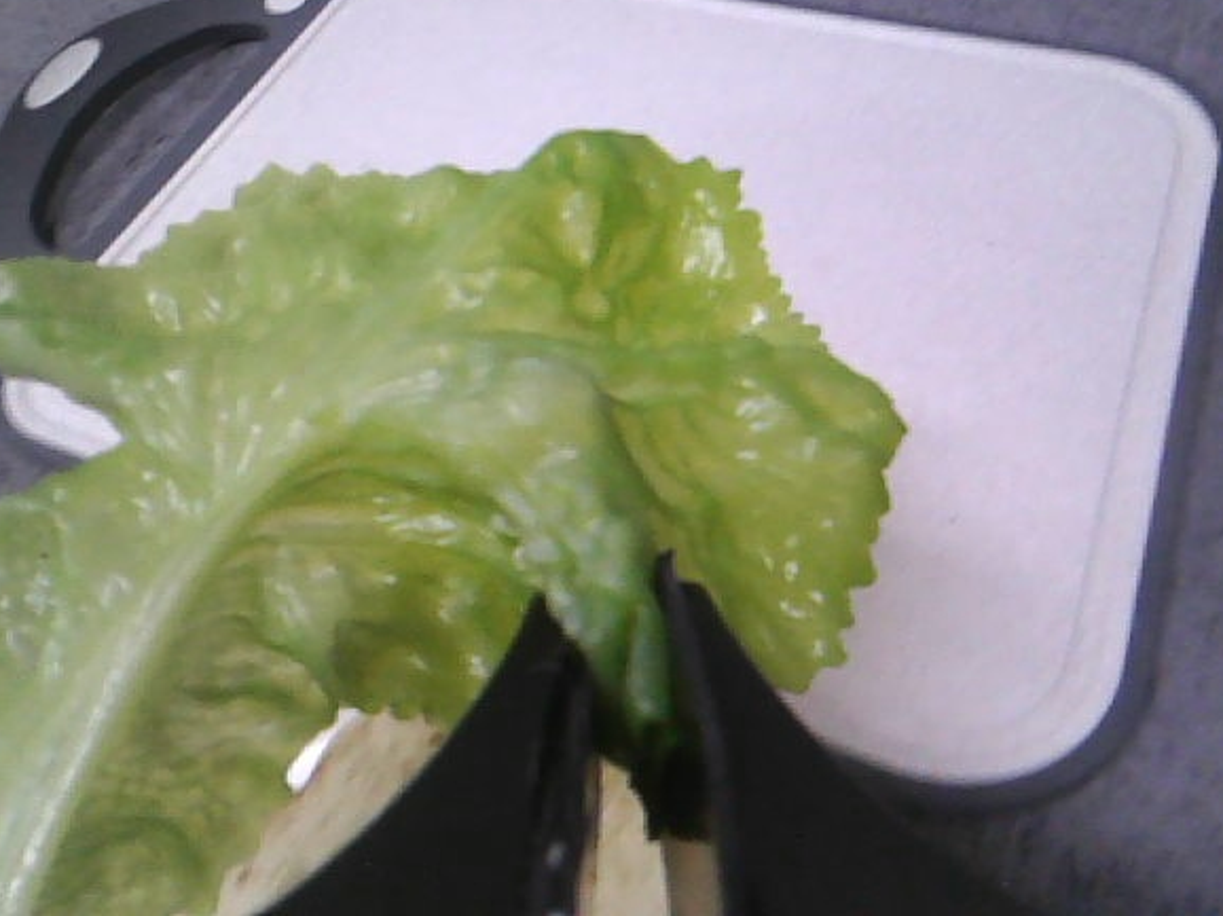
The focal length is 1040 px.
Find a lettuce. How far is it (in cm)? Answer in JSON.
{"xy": [420, 402], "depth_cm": 12.2}
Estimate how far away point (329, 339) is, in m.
0.133
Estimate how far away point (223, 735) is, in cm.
13.2
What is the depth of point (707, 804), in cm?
7.4
